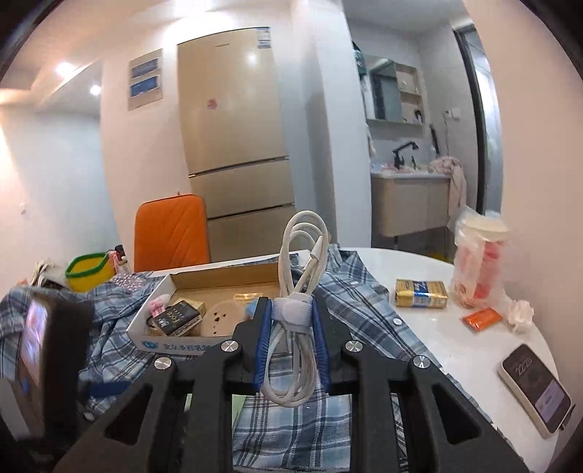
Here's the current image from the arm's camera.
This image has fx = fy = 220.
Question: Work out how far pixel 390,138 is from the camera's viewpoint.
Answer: 62.6 in

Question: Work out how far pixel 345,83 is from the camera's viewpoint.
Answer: 40.2 in

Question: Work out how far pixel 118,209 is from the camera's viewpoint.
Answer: 56.5 in

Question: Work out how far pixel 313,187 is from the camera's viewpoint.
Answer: 65.4 in

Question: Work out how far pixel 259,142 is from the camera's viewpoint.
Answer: 40.1 in

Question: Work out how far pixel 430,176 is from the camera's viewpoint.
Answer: 50.4 in

